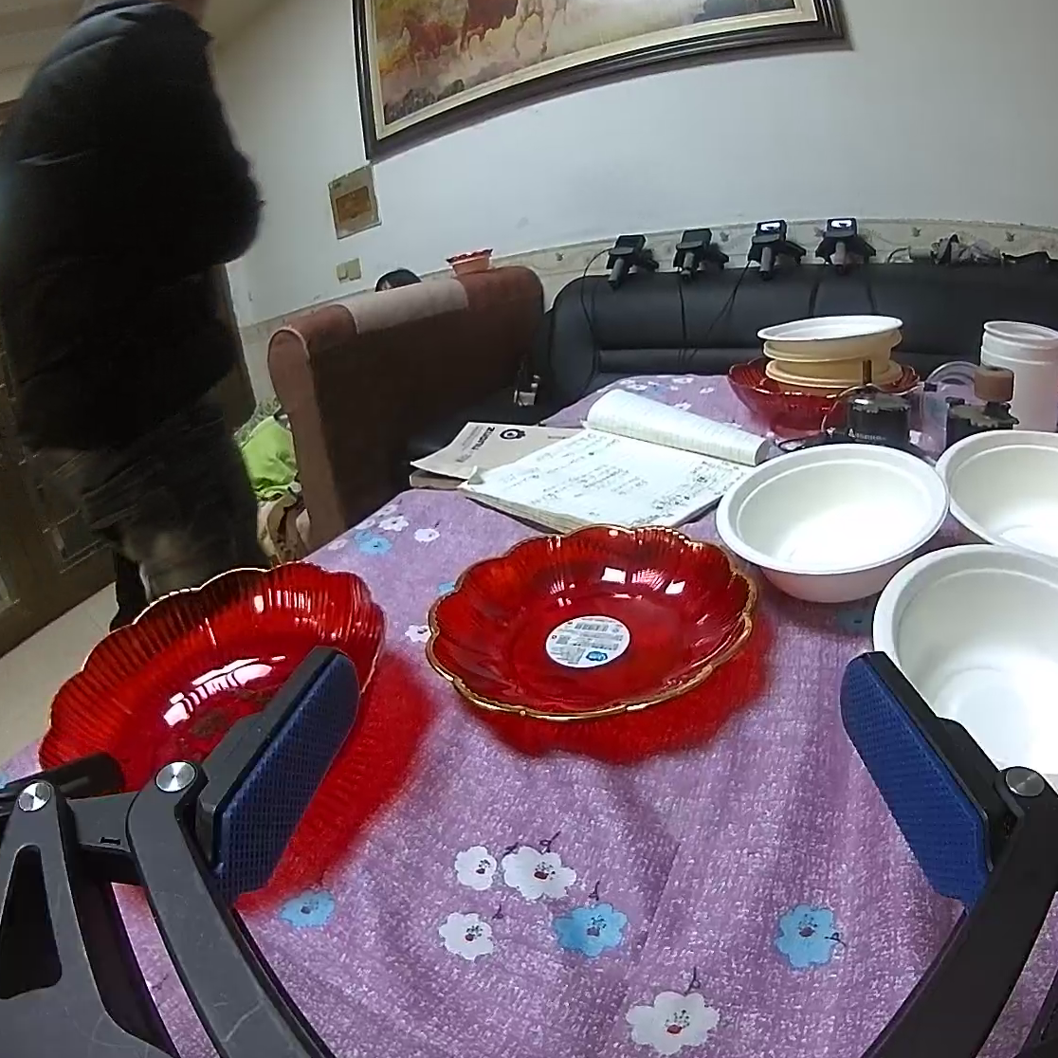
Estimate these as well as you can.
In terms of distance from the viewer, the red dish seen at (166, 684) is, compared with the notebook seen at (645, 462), closer.
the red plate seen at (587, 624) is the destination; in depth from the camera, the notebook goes closer
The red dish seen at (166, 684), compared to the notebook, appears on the left side in the image.
